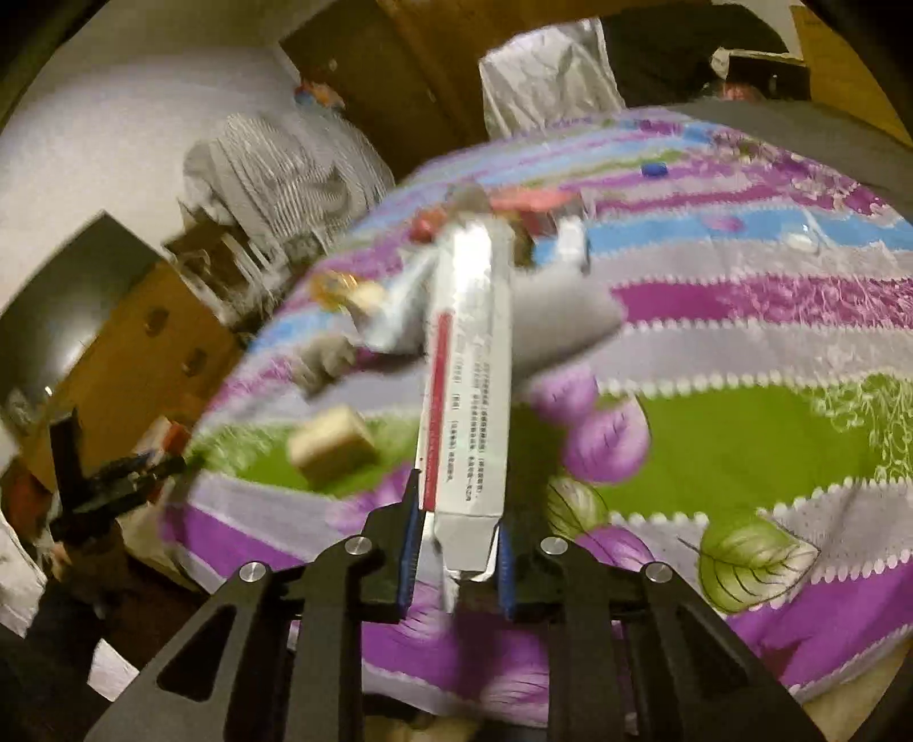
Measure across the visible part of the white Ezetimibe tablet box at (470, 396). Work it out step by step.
Actual size: about 2.5 cm
Edge pixels: (425, 394), (509, 399)
Size in pixels = sqrt((509 - 425)^2 + (399 - 394)^2) = 84 px
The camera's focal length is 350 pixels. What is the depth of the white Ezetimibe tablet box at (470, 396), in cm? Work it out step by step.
Depth = focal length * actual size / size in pixels = 350 * 2.5 / 84 = 10.4 cm
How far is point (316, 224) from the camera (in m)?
1.335
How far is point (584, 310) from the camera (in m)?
0.186
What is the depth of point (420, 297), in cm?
26.6
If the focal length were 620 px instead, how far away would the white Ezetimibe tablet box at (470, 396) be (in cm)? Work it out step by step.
Depth = focal length * actual size / size in pixels = 620 * 2.5 / 84 = 18.5 cm
